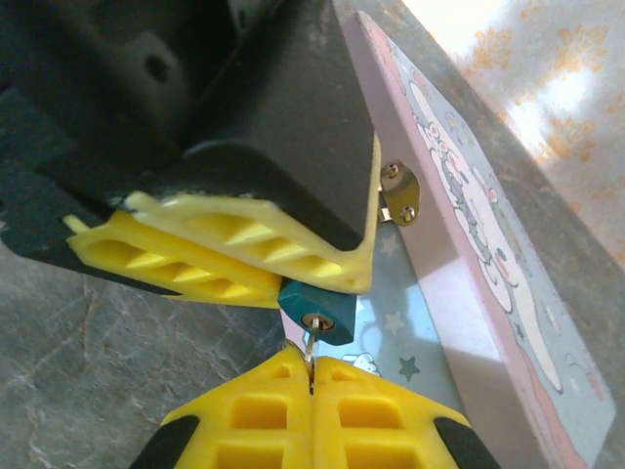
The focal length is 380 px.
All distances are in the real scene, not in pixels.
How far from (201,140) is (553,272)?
0.38 metres

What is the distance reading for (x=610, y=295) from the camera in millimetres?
377

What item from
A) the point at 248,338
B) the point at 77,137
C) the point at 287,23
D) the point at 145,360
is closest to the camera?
the point at 77,137

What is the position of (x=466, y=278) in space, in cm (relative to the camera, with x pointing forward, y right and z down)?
(11.0, 4.3, 1.4)

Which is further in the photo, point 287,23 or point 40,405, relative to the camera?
point 40,405

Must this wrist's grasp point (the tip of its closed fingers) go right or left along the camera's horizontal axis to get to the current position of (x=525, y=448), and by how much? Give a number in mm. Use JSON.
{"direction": "right", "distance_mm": 52}

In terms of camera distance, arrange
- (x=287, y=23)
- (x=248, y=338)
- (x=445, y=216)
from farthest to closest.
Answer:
1. (x=248, y=338)
2. (x=445, y=216)
3. (x=287, y=23)

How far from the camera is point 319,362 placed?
0.09m

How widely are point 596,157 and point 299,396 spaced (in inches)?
19.15

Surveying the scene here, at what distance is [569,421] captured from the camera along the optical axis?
0.12 m

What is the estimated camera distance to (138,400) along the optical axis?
0.15 meters

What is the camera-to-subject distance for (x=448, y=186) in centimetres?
13.3

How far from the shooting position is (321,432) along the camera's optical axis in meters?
0.06

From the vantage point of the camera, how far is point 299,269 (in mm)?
77

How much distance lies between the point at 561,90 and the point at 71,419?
518 mm

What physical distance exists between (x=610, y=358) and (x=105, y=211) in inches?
15.79

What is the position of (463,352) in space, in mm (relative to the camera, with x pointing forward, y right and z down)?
(107, 42, 34)

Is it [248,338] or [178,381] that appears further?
[248,338]

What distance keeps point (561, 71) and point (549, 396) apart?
1.422 feet

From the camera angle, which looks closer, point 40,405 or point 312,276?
point 312,276

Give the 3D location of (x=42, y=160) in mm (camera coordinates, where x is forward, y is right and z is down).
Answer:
(40, -29, -8)

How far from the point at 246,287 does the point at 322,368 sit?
0.02 meters

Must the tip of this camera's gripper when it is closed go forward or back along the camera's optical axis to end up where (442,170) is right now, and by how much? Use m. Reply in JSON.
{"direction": "forward", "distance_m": 0.044}

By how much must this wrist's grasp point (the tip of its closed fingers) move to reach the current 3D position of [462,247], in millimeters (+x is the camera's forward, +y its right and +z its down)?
(22, 44, -30)

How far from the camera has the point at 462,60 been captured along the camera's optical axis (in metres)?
0.49

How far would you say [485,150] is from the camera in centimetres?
40.1

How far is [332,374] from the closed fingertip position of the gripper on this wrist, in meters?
0.01
